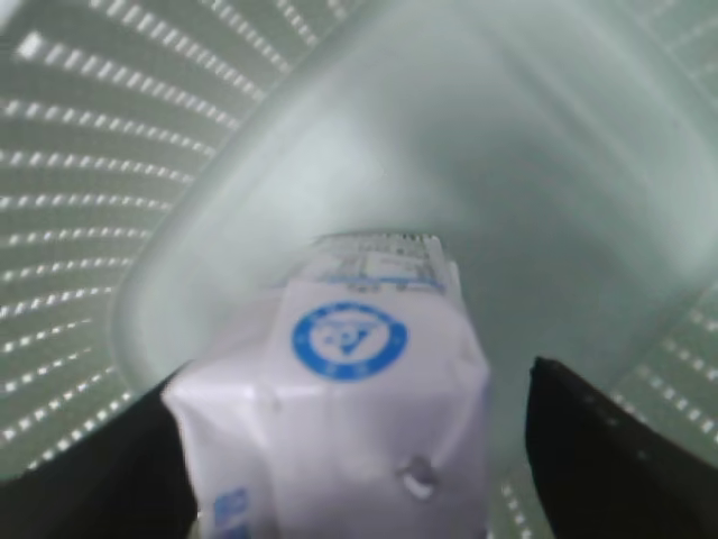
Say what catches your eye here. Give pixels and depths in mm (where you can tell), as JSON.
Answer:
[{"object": "milk", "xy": [370, 338]}, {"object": "perforated basket walls", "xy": [102, 168], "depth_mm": 126}]

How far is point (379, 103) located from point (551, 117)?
0.164 ft

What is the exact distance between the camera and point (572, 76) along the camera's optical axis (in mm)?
158

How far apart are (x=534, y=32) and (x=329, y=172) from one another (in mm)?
71

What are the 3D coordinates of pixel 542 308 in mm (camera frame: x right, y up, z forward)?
(55, -17, 170)

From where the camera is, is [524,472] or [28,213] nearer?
[28,213]

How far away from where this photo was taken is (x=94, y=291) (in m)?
0.163

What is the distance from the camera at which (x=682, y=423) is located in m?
0.150

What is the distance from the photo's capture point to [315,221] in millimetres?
170

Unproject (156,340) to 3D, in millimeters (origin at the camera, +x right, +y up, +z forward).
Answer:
(-67, -29, 180)

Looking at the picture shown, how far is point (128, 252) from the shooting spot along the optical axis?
6.49 inches

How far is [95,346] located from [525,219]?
0.445 feet

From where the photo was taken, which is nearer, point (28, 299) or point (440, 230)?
point (28, 299)

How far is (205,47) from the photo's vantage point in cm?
12.3

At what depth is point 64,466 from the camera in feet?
0.255

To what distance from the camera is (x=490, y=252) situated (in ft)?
0.551

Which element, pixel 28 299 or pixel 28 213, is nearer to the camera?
pixel 28 213
